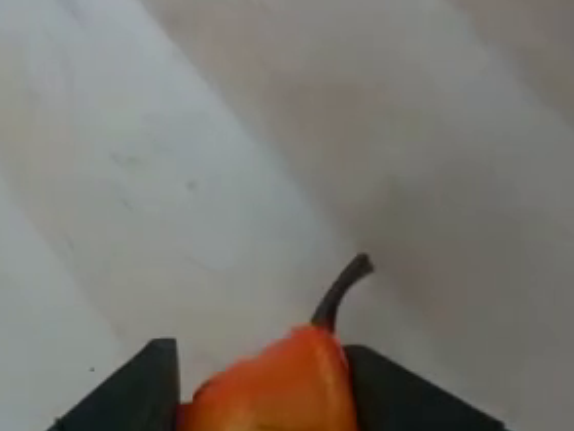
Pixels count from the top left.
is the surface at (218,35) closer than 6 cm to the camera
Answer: no
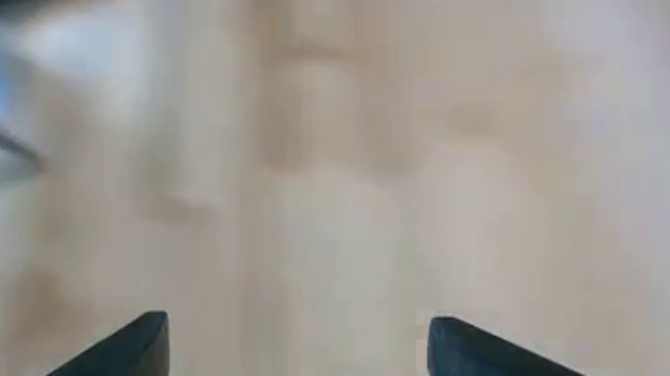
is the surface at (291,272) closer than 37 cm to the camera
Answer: yes
